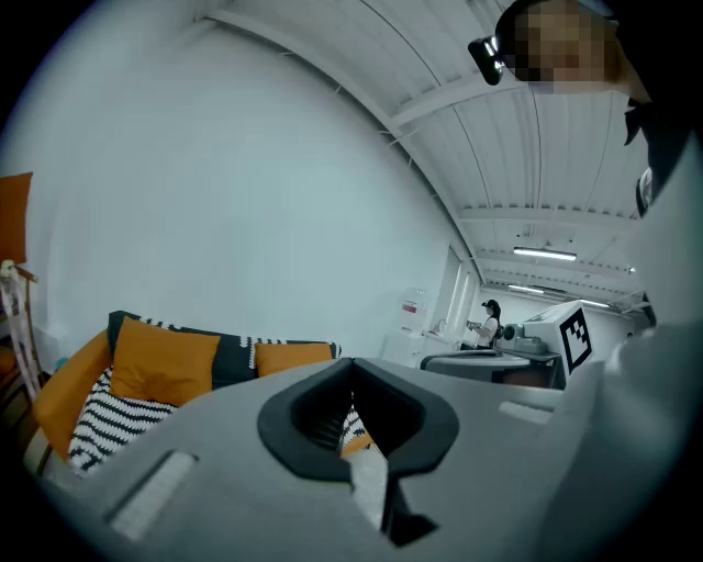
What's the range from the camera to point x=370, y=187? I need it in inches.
It's 61.3 in away.
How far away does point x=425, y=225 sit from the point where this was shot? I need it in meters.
2.349 m.
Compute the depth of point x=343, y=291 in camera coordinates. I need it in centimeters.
144.0 cm or so.
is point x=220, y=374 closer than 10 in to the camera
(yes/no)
No.
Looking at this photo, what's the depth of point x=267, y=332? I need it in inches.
Point x=267, y=332 sits about 40.9 in away.
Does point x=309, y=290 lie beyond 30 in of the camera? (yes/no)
Yes.
